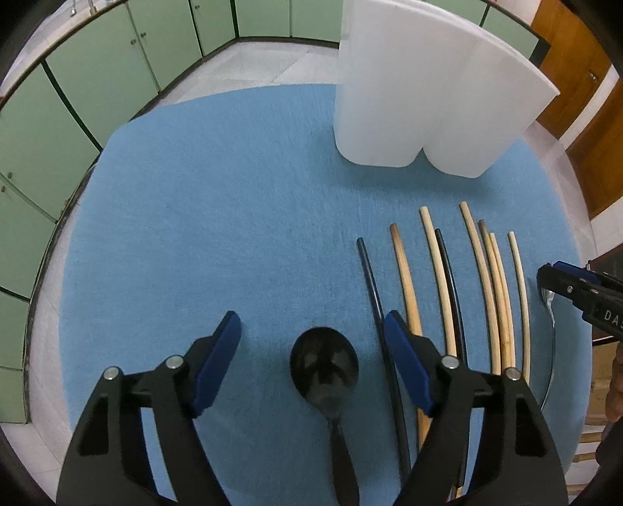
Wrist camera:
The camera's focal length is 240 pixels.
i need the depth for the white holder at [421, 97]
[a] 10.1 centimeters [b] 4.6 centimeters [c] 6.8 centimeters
[a]
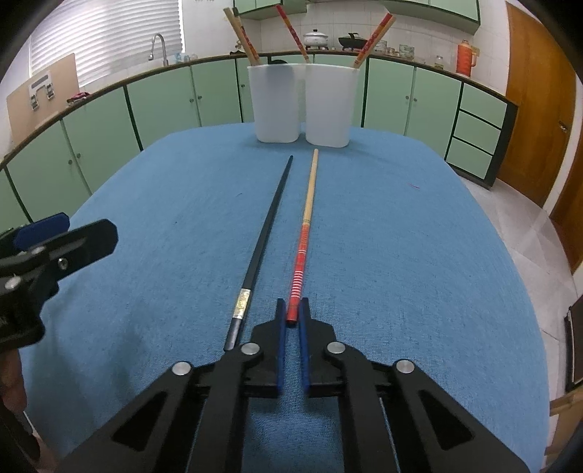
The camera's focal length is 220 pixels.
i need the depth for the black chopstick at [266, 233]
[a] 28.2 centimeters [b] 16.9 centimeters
[b]
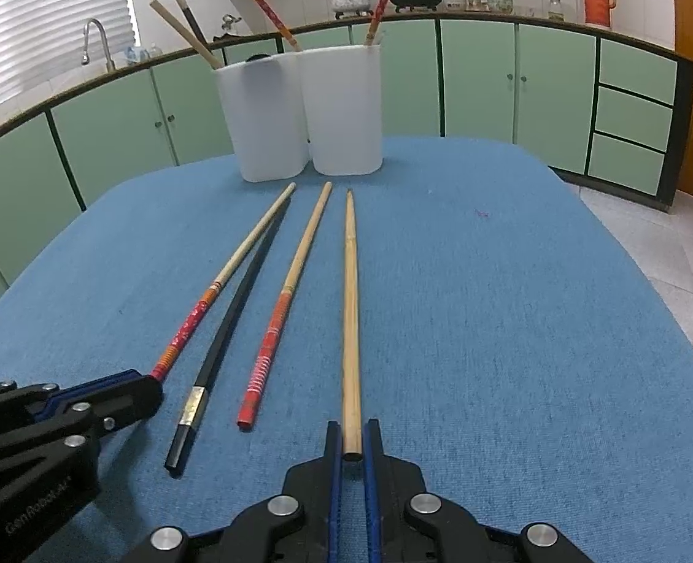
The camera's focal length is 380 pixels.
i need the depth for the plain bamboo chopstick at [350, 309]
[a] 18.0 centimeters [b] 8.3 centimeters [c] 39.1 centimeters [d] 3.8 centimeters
[a]
